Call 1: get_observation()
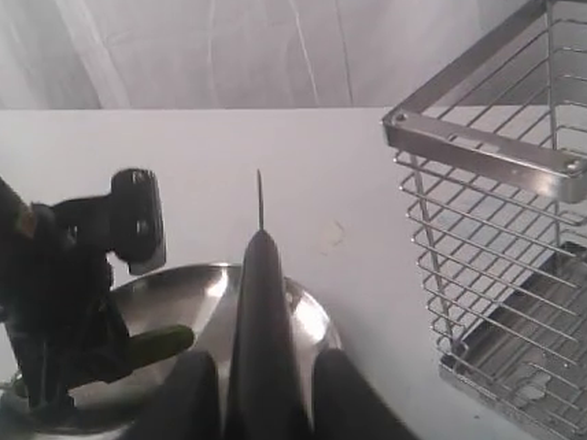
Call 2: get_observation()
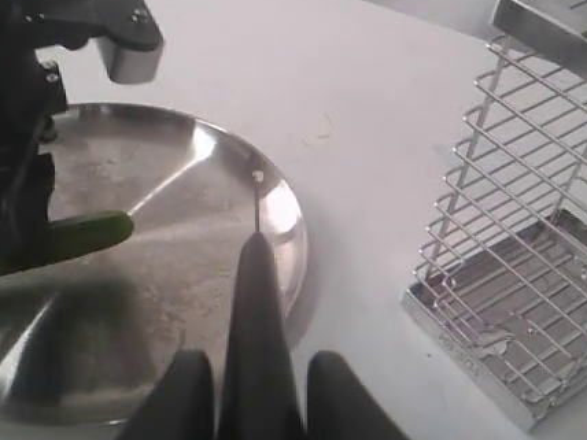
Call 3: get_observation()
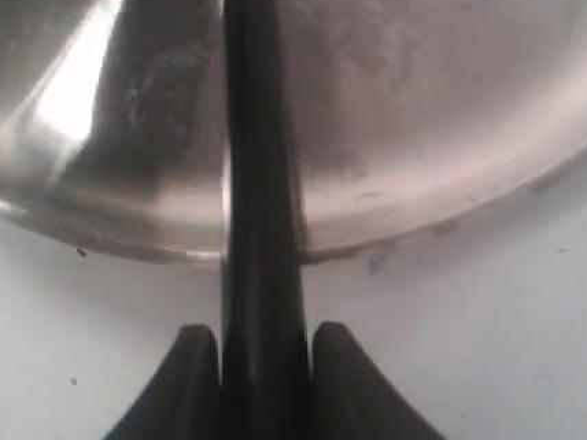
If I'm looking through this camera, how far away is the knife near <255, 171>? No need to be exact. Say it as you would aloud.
fourteen centimetres
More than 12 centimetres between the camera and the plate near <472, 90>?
yes
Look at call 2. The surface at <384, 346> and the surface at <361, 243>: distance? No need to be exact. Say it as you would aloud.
nine centimetres
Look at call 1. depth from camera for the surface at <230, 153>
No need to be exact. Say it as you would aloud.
eighty-one centimetres
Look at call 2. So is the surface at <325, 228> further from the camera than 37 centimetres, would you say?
yes
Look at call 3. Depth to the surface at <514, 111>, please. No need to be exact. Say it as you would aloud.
sixteen centimetres
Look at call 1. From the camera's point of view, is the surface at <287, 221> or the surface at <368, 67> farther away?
the surface at <368, 67>
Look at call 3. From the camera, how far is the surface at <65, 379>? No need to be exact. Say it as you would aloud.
sixteen centimetres
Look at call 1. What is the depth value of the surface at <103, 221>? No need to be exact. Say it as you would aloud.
forty-two centimetres
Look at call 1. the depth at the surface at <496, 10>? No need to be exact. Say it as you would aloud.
seventy-three centimetres
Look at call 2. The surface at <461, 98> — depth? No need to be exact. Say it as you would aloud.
sixty-four centimetres
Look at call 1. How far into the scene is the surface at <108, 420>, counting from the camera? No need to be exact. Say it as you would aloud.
forty-nine centimetres
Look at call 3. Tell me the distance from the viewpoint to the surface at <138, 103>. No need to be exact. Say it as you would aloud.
sixteen centimetres
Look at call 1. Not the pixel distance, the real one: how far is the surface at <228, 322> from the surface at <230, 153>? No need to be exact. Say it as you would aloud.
thirty centimetres
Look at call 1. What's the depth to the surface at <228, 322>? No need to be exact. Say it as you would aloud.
fifty-six centimetres
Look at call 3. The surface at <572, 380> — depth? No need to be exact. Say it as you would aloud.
sixteen centimetres
